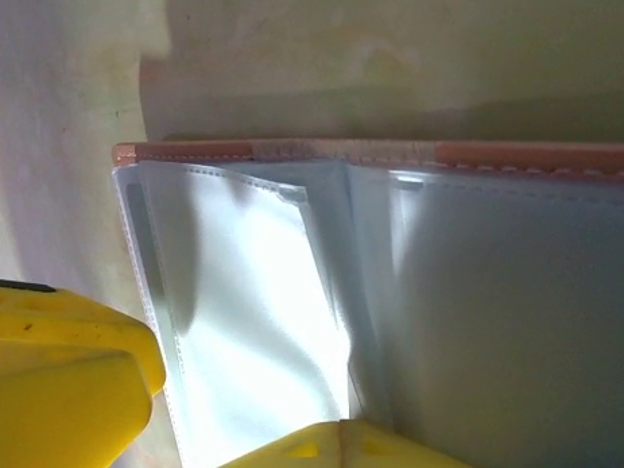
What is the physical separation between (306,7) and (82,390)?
75 millimetres

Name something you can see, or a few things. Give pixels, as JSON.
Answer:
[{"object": "clear sleeve", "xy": [254, 309]}]

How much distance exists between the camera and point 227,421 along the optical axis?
0.131 m

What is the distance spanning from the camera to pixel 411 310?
80 mm

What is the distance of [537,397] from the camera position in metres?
0.069

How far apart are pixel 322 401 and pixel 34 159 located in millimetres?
190

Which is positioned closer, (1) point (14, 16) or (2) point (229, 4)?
(2) point (229, 4)

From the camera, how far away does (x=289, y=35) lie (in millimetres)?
87

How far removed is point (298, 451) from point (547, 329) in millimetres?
41

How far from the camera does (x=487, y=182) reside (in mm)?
66

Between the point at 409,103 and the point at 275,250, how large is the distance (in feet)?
0.125

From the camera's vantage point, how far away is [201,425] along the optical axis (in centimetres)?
14.3

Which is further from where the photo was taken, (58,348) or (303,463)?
(58,348)

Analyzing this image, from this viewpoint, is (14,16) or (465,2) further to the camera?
(14,16)

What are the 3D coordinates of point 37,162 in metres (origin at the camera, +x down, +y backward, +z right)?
(-0.030, -0.228, -0.118)

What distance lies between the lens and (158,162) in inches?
4.75

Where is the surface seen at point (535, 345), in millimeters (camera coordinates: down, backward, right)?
(15, -67, 29)

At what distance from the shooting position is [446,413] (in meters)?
0.081
